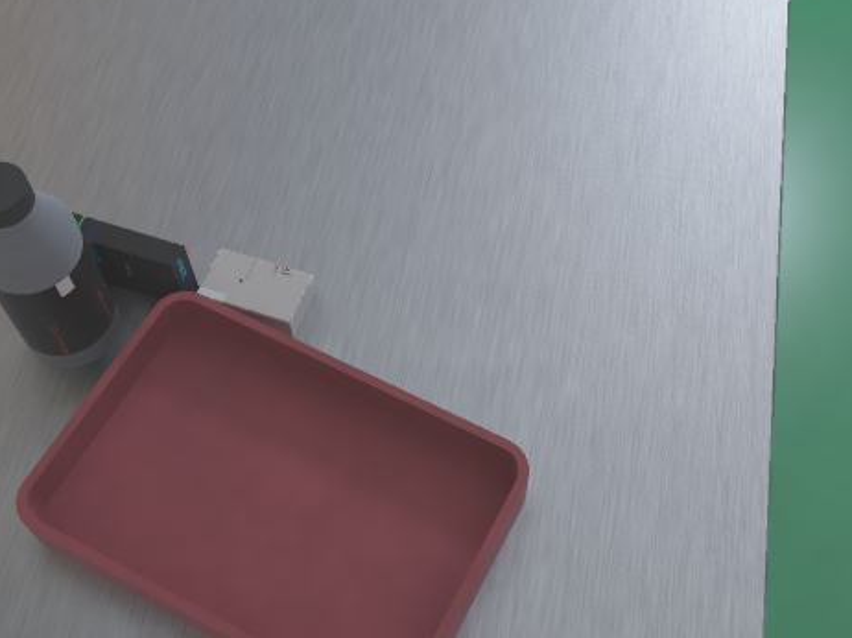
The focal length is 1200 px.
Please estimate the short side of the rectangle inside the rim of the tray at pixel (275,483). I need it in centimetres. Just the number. 14.2
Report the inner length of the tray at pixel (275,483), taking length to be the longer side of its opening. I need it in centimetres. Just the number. 21.6
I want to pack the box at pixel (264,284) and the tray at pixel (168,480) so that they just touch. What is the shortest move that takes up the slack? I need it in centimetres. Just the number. 0.5
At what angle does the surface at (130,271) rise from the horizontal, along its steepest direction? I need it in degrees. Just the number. 90
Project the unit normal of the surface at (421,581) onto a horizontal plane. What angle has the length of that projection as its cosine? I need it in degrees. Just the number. 90
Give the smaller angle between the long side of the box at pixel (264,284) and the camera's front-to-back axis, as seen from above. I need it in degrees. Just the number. 69
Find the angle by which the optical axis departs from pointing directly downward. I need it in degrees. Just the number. 29
